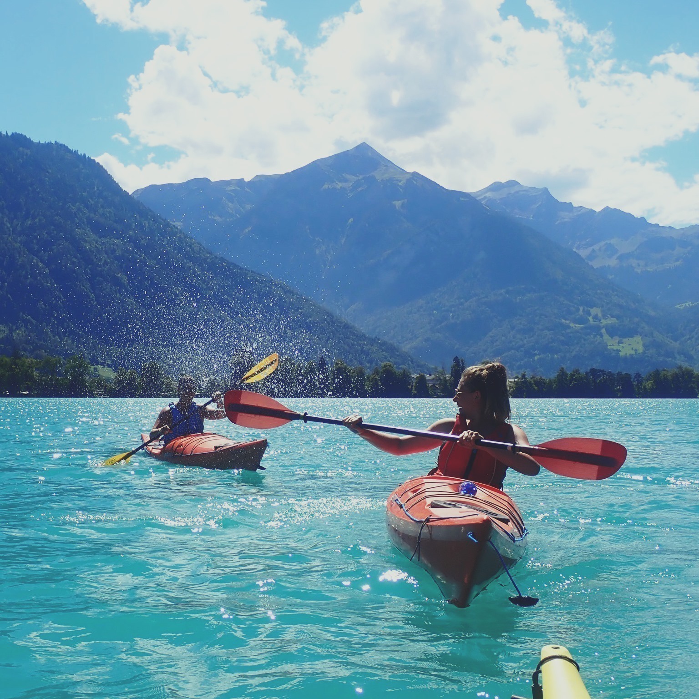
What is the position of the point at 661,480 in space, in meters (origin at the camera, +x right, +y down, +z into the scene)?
(8.40, 3.52, 17.45)

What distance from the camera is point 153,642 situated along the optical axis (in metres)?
5.86

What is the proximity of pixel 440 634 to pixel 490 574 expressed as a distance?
819 mm

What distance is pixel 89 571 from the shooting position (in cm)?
805

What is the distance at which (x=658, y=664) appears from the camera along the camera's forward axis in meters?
5.68

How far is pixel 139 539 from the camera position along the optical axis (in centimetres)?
977

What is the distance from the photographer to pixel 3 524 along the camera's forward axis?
10.7m

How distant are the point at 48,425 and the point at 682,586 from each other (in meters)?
38.7

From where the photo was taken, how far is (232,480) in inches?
618

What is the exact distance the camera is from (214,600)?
6.96 m

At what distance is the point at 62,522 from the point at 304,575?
5.21 meters

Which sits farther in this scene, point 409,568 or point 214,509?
point 214,509

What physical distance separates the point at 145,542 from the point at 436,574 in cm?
479

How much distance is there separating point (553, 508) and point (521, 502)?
77cm

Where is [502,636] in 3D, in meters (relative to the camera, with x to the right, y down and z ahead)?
(1.43, 2.70, 6.10)

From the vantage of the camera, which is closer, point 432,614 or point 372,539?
point 432,614

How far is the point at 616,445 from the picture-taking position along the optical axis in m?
8.23

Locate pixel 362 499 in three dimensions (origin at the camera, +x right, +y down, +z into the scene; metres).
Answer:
(0.26, 3.17, 13.68)

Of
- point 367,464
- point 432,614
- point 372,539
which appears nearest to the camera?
point 432,614

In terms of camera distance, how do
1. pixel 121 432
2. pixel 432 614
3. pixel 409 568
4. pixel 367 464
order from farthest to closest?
pixel 121 432 → pixel 367 464 → pixel 409 568 → pixel 432 614

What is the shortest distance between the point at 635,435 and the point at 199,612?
109 feet

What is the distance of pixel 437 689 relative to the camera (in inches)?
200

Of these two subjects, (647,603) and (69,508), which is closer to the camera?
(647,603)
